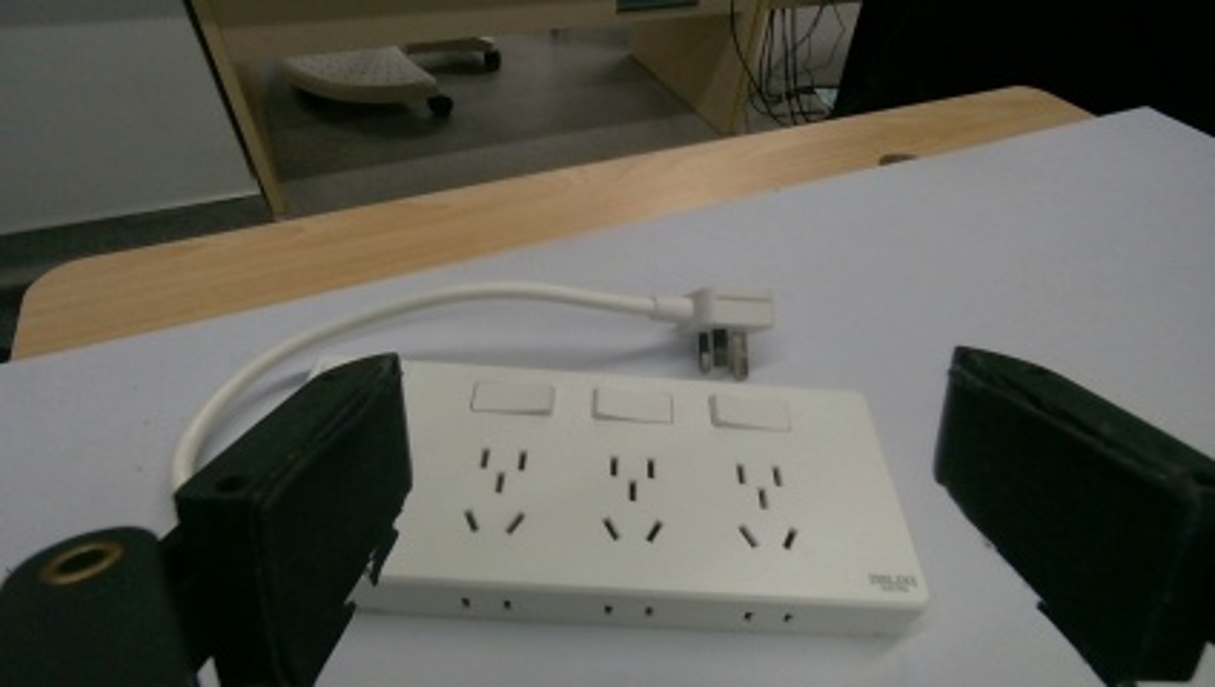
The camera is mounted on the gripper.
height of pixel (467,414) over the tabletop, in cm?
approximately 2.5 cm

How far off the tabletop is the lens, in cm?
approximately 20.8 cm

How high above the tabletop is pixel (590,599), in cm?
approximately 1.9 cm

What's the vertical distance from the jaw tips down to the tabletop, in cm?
approximately 12.2 cm

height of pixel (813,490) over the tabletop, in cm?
approximately 2.5 cm

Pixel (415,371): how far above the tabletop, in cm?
approximately 2.5 cm

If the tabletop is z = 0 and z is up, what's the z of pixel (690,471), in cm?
approximately 2.5 cm

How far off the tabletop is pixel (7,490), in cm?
approximately 0.0 cm

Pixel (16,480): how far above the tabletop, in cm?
approximately 0.0 cm

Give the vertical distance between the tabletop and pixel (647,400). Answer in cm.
approximately 2.6 cm

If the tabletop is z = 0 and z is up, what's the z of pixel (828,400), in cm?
approximately 2.4 cm

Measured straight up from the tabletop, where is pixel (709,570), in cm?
approximately 2.5 cm

